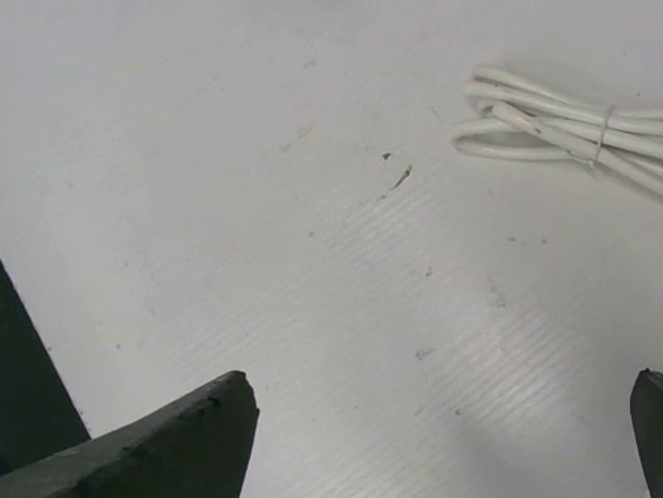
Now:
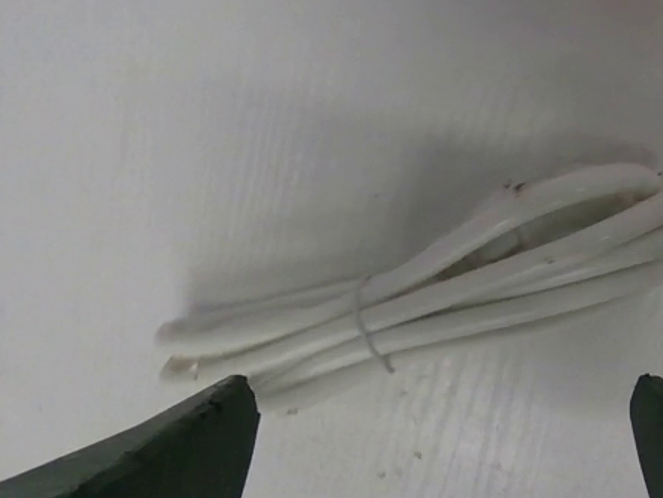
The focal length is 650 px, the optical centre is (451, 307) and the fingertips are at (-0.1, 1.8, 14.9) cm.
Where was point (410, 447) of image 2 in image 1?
[543, 234]
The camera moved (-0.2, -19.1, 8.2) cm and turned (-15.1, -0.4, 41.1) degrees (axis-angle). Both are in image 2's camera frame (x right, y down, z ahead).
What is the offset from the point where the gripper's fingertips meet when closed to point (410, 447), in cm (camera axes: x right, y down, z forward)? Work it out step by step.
Match in image 1: (543, 234)
Lens distortion: small
Corrected for the turn = (543, 234) rotated by (15.1, 0.4, -41.1) degrees = (416, 17)
Parallax in y = 17 - 447 = -430 px
Pixels from centre = 17 - 307 = -290 px
Depth = (focal length · move down - pixels from centre · move ahead) / parallax = (650 · (-19.1) - (-290) · 8.2) / (-430) = (-12415 - (-2378)) / (-430) = -10037 / (-430) = 23.3 cm
Right of the camera = (x - centre x) · depth / focal length = (410 - 451) · 23.3 / 650 = -1.5 cm
Down from the camera = (y - centre y) · depth / focal length = (447 - 307) · 23.3 / 650 = 5.0 cm
From the fingertips = (right, down, depth) - fingertips = (-1.5, 5.0, 23.3) - (-0.1, 1.8, 14.9) = (-1.4, 3.2, 8.4) cm
Is that point where the fingertips would close? no
